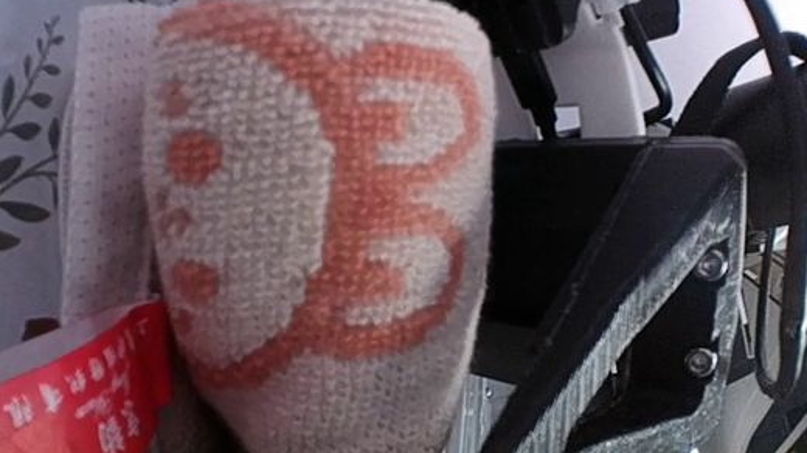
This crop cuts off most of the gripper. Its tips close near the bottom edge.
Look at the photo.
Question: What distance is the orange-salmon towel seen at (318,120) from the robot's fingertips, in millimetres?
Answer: 68 mm.

